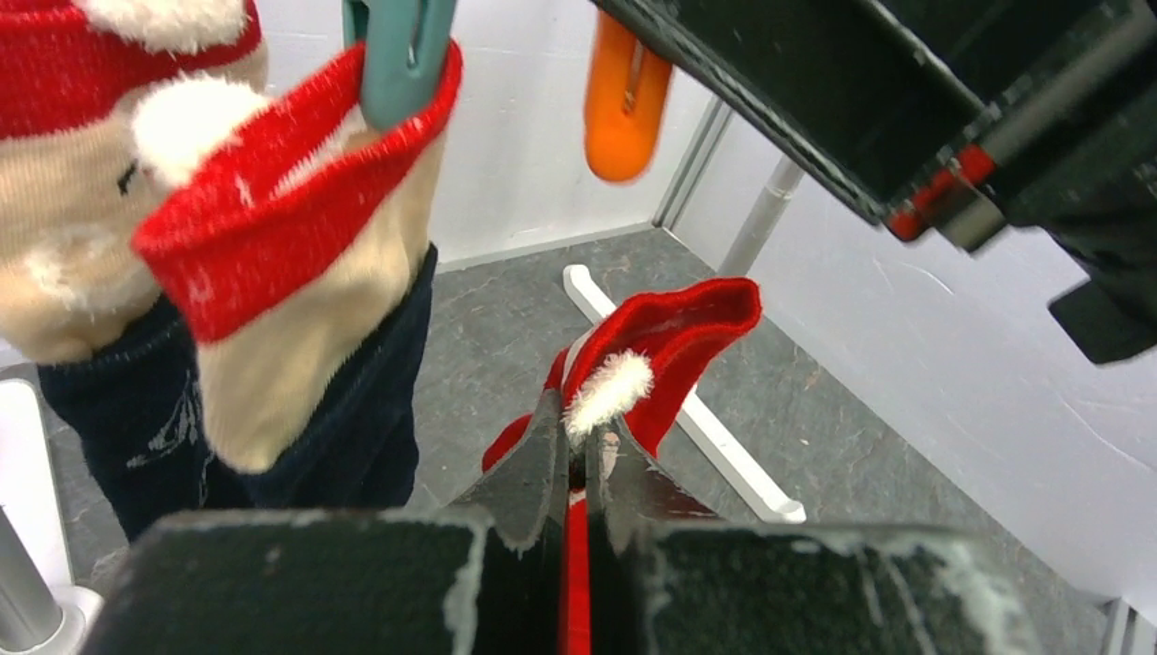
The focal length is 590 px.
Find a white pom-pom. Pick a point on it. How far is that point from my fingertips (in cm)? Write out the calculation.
Where the fingertips would meet: pixel (580, 403), depth ≈ 14.9 cm
White pom-pom: pixel (190, 112), depth ≈ 8.6 cm
Forward = object depth - fingertip depth = 8.6 - 14.9 = -6.3 cm
Right of the fingertips ≈ -5.7 cm
Down from the fingertips ≈ -5.1 cm
Distance = √(forward² + right² + down²) = √((-6.3)² + (-5.7)² + (-5.1)²) = 9.9 cm
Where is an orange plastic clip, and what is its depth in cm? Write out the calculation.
Position in the image: (628, 81)
Edges: (586, 93), (663, 106)
Size in the image = √((663 - 586)² + (106 - 93)²) = 78 px
Actual size ≈ 1.5 cm
Distance from the camera = focal length · actual size / size in the image = 590 · 1.5 / 78 = 11.3 cm
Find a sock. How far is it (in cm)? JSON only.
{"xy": [90, 48], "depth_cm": 10.1}
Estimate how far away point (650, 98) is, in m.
0.11
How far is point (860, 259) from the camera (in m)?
0.75
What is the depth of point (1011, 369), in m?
0.66
